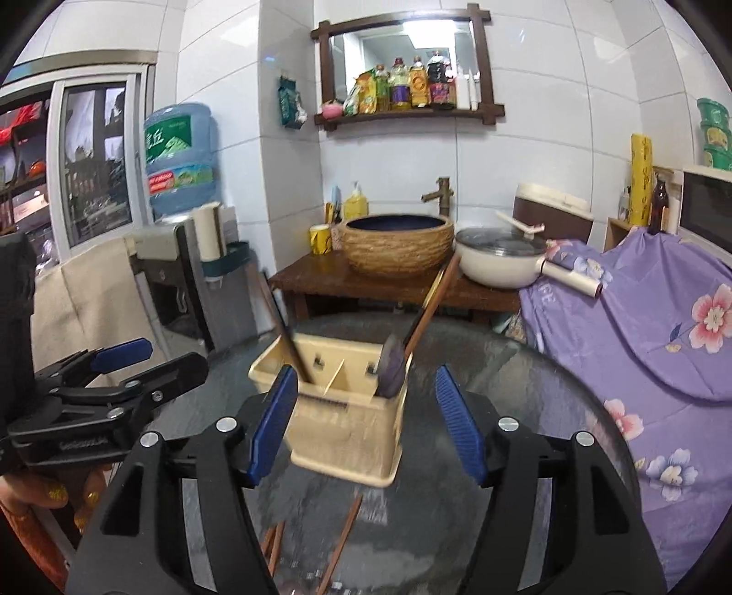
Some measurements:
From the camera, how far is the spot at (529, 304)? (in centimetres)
66.2
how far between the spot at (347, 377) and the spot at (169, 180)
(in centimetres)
86.4
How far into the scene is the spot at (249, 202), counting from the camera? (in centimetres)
89.6
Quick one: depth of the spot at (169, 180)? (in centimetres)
69.2
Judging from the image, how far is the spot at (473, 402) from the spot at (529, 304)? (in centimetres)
69.5
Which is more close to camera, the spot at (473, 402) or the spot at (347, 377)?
spot at (473, 402)
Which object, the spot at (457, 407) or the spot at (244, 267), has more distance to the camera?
spot at (244, 267)
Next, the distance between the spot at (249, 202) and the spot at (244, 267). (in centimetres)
25.6
